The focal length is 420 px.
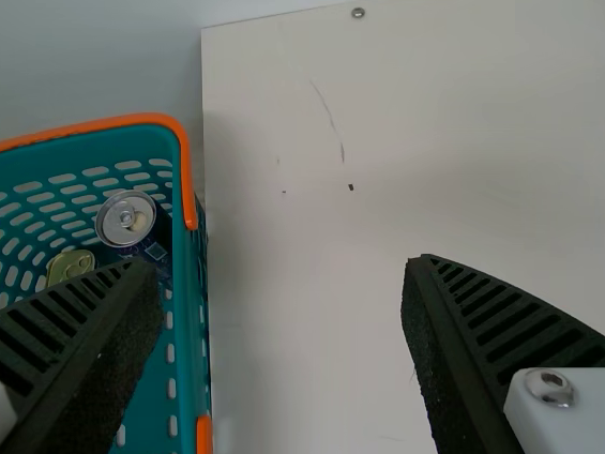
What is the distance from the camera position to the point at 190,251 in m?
0.289

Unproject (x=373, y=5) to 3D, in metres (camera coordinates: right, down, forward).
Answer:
(0.075, -0.233, 0.438)

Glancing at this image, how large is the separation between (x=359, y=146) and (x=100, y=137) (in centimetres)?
22.8

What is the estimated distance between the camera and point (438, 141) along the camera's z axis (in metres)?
0.365

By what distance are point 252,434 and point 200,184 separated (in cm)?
21.4

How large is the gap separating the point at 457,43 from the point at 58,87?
453 millimetres

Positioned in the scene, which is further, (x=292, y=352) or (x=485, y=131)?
(x=485, y=131)

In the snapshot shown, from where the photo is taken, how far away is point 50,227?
0.458 m

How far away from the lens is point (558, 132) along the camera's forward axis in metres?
0.356

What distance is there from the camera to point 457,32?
1.350 feet

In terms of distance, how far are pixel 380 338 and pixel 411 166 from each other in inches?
5.87

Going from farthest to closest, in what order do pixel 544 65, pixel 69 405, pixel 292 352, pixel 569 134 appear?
pixel 544 65
pixel 569 134
pixel 292 352
pixel 69 405

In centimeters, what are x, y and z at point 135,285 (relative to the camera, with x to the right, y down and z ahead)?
(-4.2, 1.5, 10.6)

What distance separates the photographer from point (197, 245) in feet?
1.036

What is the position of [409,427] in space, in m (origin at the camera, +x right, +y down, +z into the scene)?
(0.073, 0.136, 0.280)

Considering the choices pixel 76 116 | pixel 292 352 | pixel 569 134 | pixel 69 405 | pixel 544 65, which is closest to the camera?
pixel 69 405

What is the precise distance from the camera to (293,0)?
43.5cm

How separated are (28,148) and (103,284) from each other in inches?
13.16

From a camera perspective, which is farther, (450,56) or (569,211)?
(450,56)

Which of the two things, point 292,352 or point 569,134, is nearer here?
point 292,352

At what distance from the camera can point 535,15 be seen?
16.09 inches

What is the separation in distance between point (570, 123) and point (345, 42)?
8.77 inches

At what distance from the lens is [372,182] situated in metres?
0.357
